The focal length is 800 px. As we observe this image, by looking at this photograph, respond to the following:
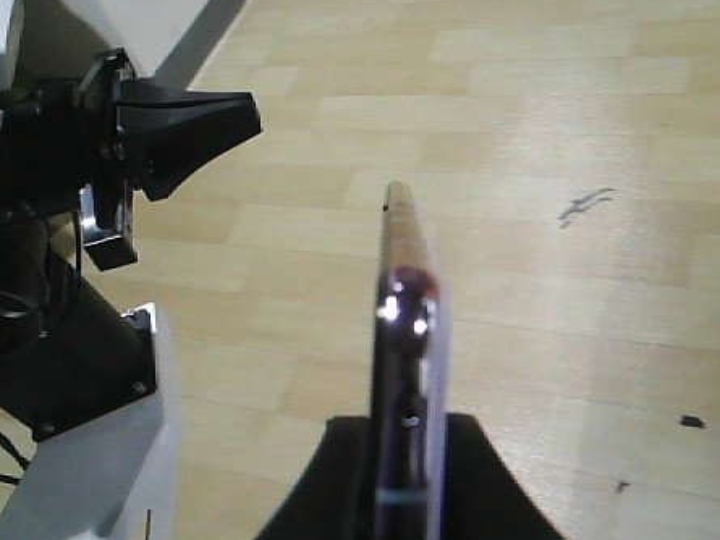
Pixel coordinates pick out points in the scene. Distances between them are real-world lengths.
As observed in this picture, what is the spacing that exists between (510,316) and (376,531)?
1367 millimetres

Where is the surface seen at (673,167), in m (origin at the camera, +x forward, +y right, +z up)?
(1.530, 0.607, 0.199)

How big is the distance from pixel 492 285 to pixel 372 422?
1414 mm

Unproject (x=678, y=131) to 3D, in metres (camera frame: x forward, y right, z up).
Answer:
(1.586, 0.638, 0.277)

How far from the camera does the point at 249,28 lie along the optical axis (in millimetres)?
2341

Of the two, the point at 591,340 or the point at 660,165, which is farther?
the point at 660,165

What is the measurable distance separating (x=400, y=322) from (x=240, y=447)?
4.602ft

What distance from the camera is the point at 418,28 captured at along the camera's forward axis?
2.08 metres

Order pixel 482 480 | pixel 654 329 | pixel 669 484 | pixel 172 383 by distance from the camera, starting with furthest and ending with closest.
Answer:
pixel 654 329 > pixel 669 484 > pixel 172 383 > pixel 482 480

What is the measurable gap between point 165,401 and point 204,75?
6.044 ft

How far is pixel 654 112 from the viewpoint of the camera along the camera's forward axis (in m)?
1.64

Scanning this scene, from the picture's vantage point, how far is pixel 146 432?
53.7cm

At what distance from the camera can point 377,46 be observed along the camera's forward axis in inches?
82.43

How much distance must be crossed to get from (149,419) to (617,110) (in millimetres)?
1392

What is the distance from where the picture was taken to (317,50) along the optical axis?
216.5cm

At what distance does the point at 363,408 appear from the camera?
55.47 inches

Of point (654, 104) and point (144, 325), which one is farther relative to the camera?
point (654, 104)

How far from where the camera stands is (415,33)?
2080 millimetres

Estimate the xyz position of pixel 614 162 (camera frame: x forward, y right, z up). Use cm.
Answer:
(158.6, 50.8, 21.5)

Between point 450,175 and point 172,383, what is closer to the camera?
point 172,383

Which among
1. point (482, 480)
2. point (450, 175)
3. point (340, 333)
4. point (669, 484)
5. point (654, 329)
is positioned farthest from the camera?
point (450, 175)

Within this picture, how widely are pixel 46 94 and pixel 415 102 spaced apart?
1.54m

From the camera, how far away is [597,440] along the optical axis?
123.3cm
